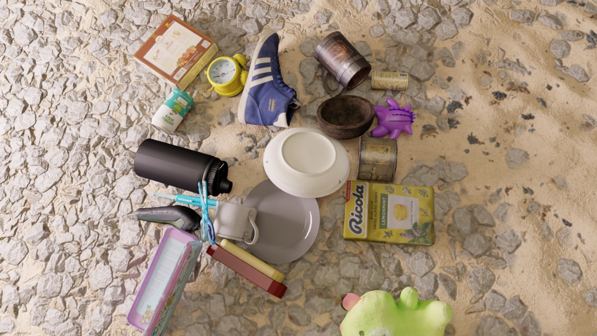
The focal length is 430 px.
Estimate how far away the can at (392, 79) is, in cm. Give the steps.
Opposite edges: (371, 79), (408, 82)
Actual span across the view ~ 8.2 cm
Apparent span = sqrt((408 - 371)**2 + (82 - 79)**2) = 37 px
Depth = focal length * actual span / apparent span = 430 * 8.2 / 37 = 95.3 cm
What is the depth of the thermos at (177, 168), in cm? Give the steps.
Opposite edges: (135, 156), (232, 184)
Actual span across the view ~ 21.5 cm
Apparent span = sqrt((232 - 135)**2 + (184 - 156)**2) = 101 px
Depth = focal length * actual span / apparent span = 430 * 21.5 / 101 = 91.5 cm
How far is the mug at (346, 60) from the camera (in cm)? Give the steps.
Opposite edges: (319, 42), (359, 84)
Actual span across the view ~ 12.9 cm
Apparent span = sqrt((359 - 319)**2 + (84 - 42)**2) = 58 px
Depth = focal length * actual span / apparent span = 430 * 12.9 / 58 = 95.6 cm
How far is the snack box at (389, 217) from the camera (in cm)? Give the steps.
Opposite edges: (344, 209), (434, 217)
Actual span across the view ~ 18.0 cm
Apparent span = sqrt((434 - 344)**2 + (217 - 209)**2) = 90 px
Depth = focal length * actual span / apparent span = 430 * 18.0 / 90 = 86.0 cm
